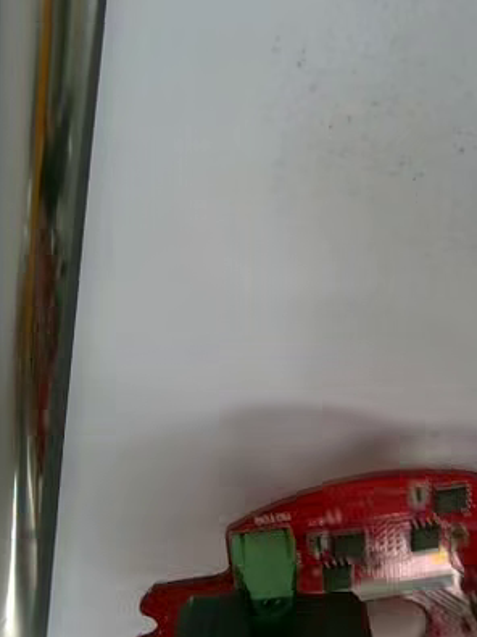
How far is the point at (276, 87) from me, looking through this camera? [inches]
Maybe 3.9 in.
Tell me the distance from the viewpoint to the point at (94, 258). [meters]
That's 0.111 m.
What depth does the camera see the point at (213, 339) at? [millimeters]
118 mm or so.
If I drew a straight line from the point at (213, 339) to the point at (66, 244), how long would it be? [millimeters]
I get 31 mm.
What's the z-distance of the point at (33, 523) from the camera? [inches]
Roughly 5.3 in from the viewpoint.
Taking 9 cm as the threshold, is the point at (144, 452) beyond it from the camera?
yes
